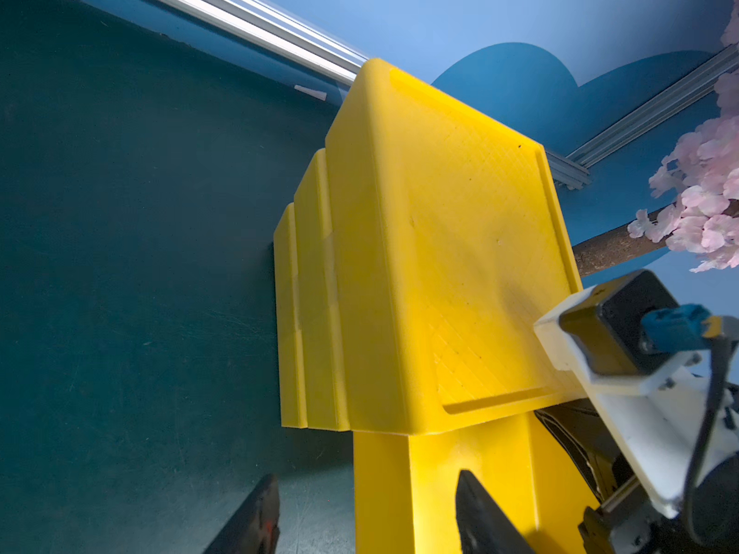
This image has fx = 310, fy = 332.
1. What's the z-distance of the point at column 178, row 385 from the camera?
Along the camera's viewing axis, the point at column 178, row 385 is 27.1 cm out.
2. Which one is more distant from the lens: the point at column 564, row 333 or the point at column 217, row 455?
In terms of distance to the camera, between the point at column 564, row 333 and the point at column 217, row 455 the larger belongs to the point at column 217, row 455.
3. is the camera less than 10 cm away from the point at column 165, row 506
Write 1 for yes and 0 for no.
0
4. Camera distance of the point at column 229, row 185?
The distance from the camera to the point at column 229, row 185 is 35.1 cm.
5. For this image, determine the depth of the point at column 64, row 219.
The point at column 64, row 219 has a depth from the camera of 26.7 cm.
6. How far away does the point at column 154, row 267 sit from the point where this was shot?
The camera sees the point at column 154, row 267 at a depth of 29.0 cm.
